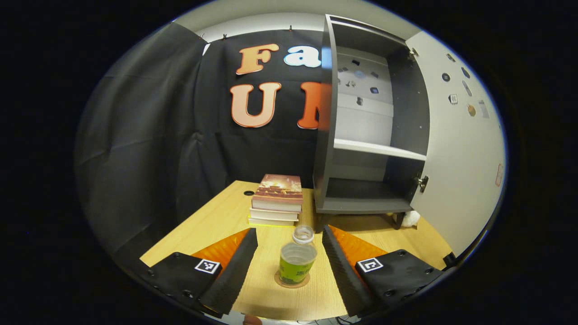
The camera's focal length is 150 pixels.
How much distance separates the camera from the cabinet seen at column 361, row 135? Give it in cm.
Maybe 61.7 cm.
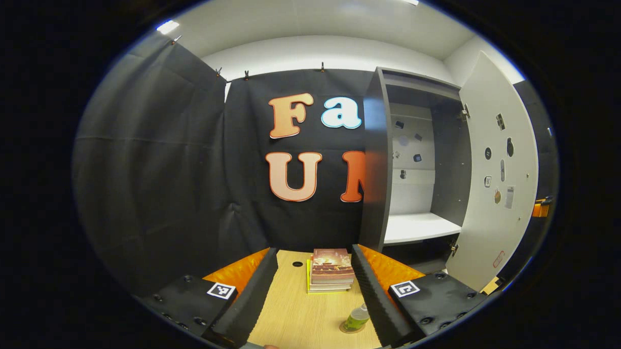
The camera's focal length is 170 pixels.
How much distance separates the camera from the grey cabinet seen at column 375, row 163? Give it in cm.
Maybe 56.9 cm.
